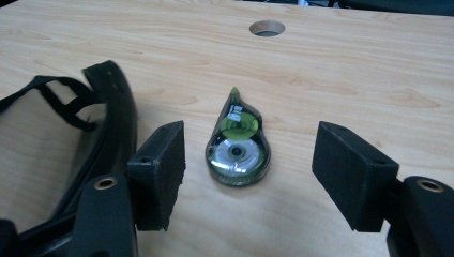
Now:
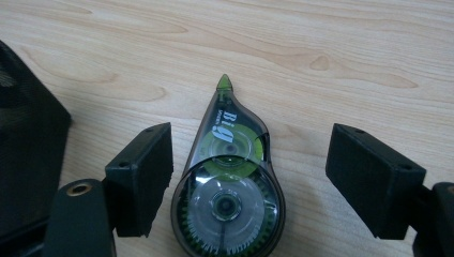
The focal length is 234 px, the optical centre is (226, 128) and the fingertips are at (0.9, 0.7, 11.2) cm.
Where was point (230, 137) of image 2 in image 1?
[238, 118]
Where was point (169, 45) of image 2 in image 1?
[197, 72]
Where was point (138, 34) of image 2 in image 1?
[176, 66]
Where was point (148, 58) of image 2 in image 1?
[183, 80]
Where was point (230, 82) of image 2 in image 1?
[238, 91]
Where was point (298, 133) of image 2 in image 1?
[280, 120]
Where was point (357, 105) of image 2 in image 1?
[318, 104]
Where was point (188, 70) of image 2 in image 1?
[210, 86]
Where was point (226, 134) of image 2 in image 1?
[236, 117]
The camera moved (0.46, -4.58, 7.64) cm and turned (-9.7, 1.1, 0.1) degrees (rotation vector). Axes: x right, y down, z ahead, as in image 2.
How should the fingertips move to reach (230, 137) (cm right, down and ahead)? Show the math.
In image 1: (238, 118)
Lens distortion: small
Corrected for the turn = (238, 118) rotated by (9.7, -1.1, -0.1) degrees = (234, 78)
Shift in y = 78 - 137 = -59 px
Pixels from centre = 78 - 128 = -50 px
Depth = (focal length × move down - pixels from centre × move ahead) / shift = (234 × (-4.58) - (-50) × 7.64) / (-59) = (-1071.72 - (-382)) / (-59) = -689.72 / (-59) = 11.7 cm
Right of the camera = (x - centre x) × depth / focal length = (230 - 226) × 11.7 / 234 = 0.2 cm
Down from the camera = (y - centre y) × depth / focal length = (137 - 128) × 11.7 / 234 = 0.5 cm
From the fingertips = (right, down, depth) - fingertips = (0.2, 0.5, 11.7) - (0.9, 0.7, 11.2) = (-0.7, -0.2, 0.5) cm
Between the fingers? maybe
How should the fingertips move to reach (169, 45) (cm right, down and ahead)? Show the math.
In image 1: (197, 72)
Lens distortion: small
Corrected for the turn = (197, 72) rotated by (9.7, -1.1, -0.1) degrees = (190, 28)
Shift in x = 190 - 169 = 21 px
Pixels from centre = 190 - 226 = -36 px
Depth = (focal length × move right - pixels from centre × move ahead) / shift = (234 × 0.46 - (-36) × 7.64) / 21 = (107.64 - (-275.04)) / 21 = 382.68 / 21 = 18.2 cm
Right of the camera = (x - centre x) × depth / focal length = (169 - 226) × 18.2 / 234 = -4.4 cm
Down from the camera = (y - centre y) × depth / focal length = (45 - 128) × 18.2 / 234 = -6.5 cm
From the fingertips = (right, down, depth) - fingertips = (-4.4, -6.5, 18.2) - (0.9, 0.7, 11.2) = (-5.3, -7.2, 7.0) cm
Between the fingers? no
